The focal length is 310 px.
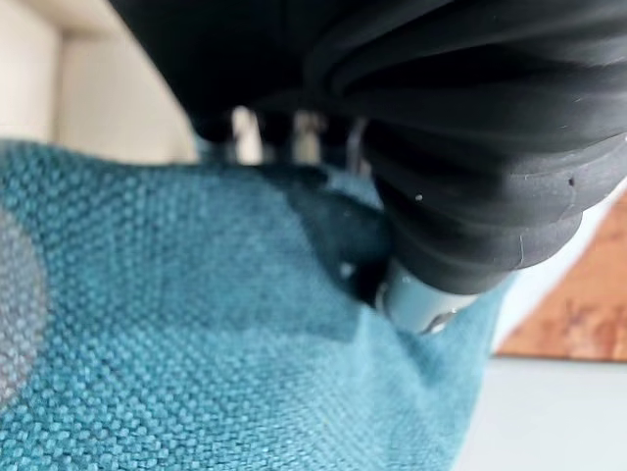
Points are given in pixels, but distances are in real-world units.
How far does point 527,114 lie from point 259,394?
0.08 metres

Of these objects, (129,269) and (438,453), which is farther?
(438,453)

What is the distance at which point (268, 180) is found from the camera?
83 mm

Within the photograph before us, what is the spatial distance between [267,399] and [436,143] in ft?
0.24

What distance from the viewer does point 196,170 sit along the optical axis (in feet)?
0.25

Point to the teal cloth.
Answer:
(148,335)

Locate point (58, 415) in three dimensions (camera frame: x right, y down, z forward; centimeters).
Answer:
(-5.4, 3.4, 6.3)

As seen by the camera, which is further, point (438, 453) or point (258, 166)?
point (438, 453)

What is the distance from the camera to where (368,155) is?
0.07 meters

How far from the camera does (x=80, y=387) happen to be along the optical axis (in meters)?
0.07

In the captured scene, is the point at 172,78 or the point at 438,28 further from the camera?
the point at 172,78

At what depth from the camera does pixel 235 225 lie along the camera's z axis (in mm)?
79

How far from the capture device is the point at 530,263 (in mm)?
68

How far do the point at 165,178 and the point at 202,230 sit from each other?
15 mm

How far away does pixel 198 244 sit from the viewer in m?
0.08

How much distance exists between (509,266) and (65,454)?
102mm

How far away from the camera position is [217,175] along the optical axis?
7.9 cm

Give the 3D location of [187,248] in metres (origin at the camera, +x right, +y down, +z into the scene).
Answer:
(-0.033, -0.001, 0.076)
